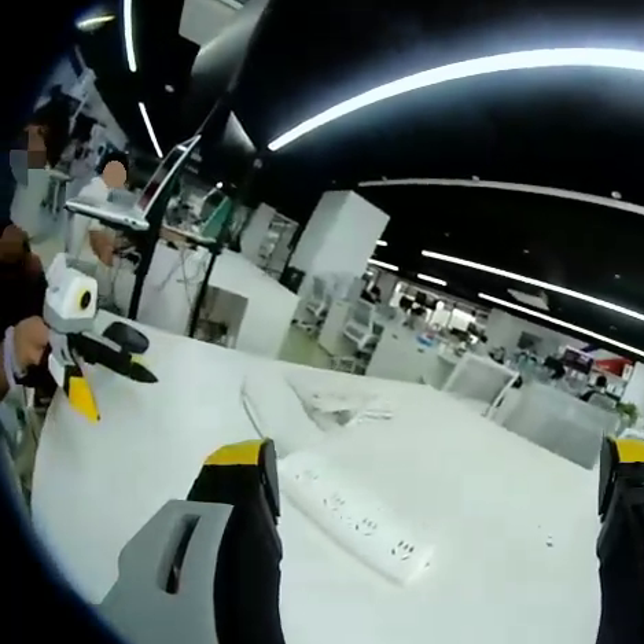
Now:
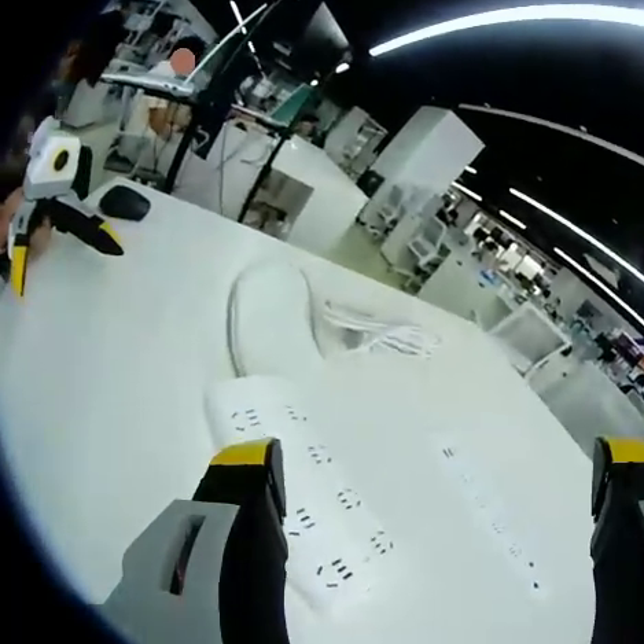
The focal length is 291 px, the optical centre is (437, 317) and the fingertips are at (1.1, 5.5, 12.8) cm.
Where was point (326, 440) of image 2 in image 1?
[348, 487]
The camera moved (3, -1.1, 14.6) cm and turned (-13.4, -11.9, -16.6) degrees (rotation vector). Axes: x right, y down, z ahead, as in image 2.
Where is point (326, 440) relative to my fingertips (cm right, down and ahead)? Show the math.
Same point in image 1: (348, 487)
Lens distortion: too large to triangulate
Depth ≈ 23.3 cm
Right of the camera ≈ -10.1 cm
Down from the camera ≈ 11.1 cm
Offset = (right, down, depth) − fingertips = (-10.1, 11.1, 23.3) − (1.1, 5.5, 12.8) = (-11.2, 5.6, 10.5) cm
Between the fingers? no
